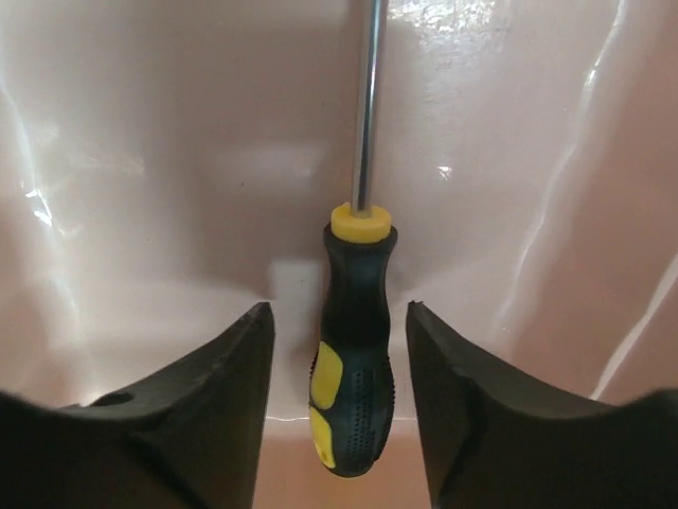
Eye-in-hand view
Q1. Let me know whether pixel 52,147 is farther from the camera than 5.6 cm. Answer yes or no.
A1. yes

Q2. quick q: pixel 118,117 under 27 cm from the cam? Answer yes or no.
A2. yes

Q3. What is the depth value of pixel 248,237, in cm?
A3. 15 cm

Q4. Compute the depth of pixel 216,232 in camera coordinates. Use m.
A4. 0.15 m

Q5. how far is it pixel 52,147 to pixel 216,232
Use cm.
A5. 5 cm

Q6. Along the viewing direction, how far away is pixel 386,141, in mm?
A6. 135 mm

